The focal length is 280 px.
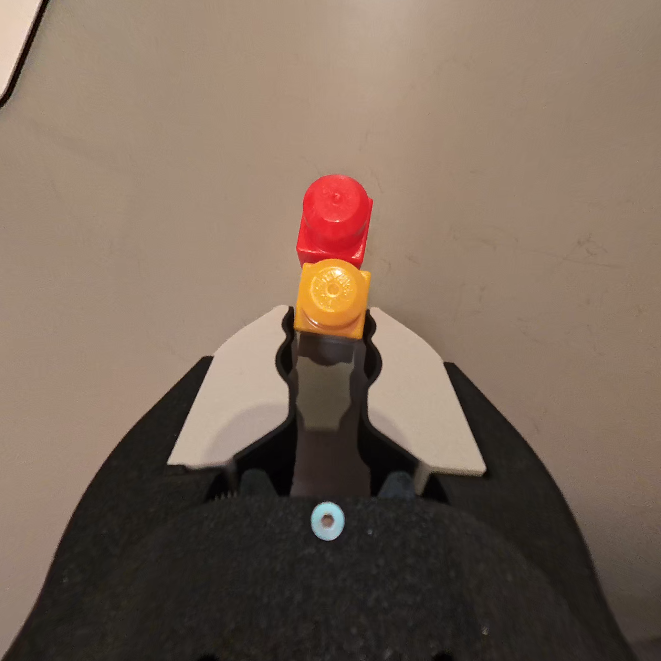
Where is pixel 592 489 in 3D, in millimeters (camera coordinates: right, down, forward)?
(147, 89, 156)

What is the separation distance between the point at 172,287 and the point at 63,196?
86 mm

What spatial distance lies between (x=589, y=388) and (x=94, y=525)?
0.222 metres

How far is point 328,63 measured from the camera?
17.5cm

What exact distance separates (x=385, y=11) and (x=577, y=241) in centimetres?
19.0

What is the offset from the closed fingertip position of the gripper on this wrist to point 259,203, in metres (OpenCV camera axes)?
(-0.042, -0.067, 0.023)

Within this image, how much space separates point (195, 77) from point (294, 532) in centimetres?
24.2

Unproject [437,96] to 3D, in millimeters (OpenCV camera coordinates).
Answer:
(67, -147, 175)

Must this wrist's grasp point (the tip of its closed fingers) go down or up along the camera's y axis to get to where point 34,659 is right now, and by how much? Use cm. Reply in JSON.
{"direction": "down", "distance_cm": 5.5}

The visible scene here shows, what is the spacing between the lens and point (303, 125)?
6.75 inches

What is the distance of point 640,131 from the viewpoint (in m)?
0.174

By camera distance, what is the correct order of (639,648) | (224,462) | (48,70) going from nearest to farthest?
(224,462)
(639,648)
(48,70)

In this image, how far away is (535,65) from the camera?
6.98 inches

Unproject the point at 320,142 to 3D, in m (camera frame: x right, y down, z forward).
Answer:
(-0.006, -0.116, 0.171)

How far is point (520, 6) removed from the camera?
0.181 m

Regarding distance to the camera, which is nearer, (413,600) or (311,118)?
(413,600)

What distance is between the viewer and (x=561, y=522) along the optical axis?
5.4cm

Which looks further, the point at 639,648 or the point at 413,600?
the point at 639,648

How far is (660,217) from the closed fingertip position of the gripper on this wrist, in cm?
21.3

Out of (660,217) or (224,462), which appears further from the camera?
(660,217)

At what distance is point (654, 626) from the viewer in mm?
150

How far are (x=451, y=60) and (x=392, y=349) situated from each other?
20.3 centimetres

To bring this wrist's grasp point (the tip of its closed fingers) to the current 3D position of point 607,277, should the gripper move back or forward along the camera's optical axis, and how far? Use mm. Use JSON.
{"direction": "forward", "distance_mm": 22}

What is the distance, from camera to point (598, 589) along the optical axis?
0.046m

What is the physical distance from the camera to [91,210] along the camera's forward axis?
0.164m

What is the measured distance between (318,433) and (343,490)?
0.111 ft

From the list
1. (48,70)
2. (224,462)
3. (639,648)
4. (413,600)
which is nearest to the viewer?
(413,600)
